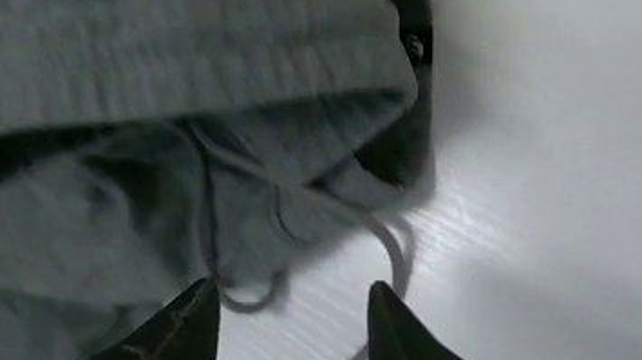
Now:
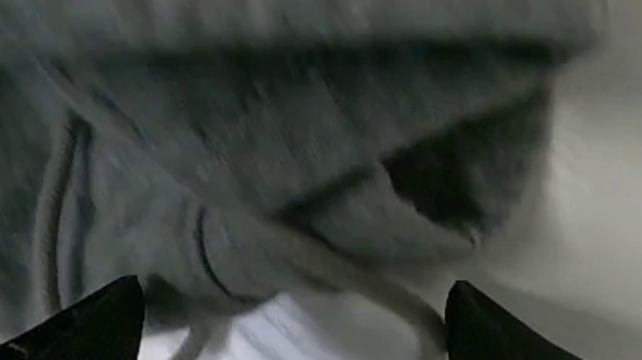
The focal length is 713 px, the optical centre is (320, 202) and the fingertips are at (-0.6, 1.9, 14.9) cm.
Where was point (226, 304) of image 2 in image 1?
[297, 246]
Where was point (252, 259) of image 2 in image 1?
[306, 217]
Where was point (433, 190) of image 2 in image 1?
[381, 167]
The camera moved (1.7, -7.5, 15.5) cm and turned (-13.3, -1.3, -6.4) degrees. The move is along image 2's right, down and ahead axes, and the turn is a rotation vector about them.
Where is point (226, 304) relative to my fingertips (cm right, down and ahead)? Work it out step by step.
Match in image 1: (297, 246)
Lens distortion: small
With the camera's turn undone = (297, 246) rotated by (13.3, 1.3, 6.4) degrees = (318, 78)
Disparity in y = 78 - 304 = -226 px
Pixels from centre = 78 - 202 = -124 px
Depth = (focal length * move down - pixels from centre * move ahead) / disparity = (713 * (-7.5) - (-124) * 15.5) / (-226) = (-5347.5 - (-1922)) / (-226) = -3425.5 / (-226) = 15.2 cm
Right of the camera = (x - centre x) * depth / focal length = (226 - 320) * 15.2 / 713 = -2.0 cm
Down from the camera = (y - centre y) * depth / focal length = (304 - 202) * 15.2 / 713 = 2.2 cm
Offset = (right, down, depth) - fingertips = (-2.0, 2.2, 15.2) - (-0.6, 1.9, 14.9) = (-1.4, 0.3, 0.3) cm
Is that point where the fingertips would close? yes
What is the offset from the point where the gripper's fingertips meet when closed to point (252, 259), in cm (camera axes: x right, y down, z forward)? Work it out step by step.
Match in image 1: (306, 217)
Lens distortion: small
With the camera's turn undone = (306, 217) rotated by (13.3, 1.3, 6.4) degrees = (330, 49)
Disparity in y = 49 - 259 = -210 px
Pixels from centre = 49 - 202 = -153 px
Depth = (focal length * move down - pixels from centre * move ahead) / disparity = (713 * (-7.5) - (-153) * 15.5) / (-210) = (-5347.5 - (-2371.5)) / (-210) = -2976 / (-210) = 14.2 cm
Right of the camera = (x - centre x) * depth / focal length = (252 - 320) * 14.2 / 713 = -1.4 cm
Down from the camera = (y - centre y) * depth / focal length = (259 - 202) * 14.2 / 713 = 1.1 cm
Offset = (right, down, depth) - fingertips = (-1.4, 1.1, 14.2) - (-0.6, 1.9, 14.9) = (-0.8, -0.8, -0.7) cm
Is that point where the fingertips would close? maybe
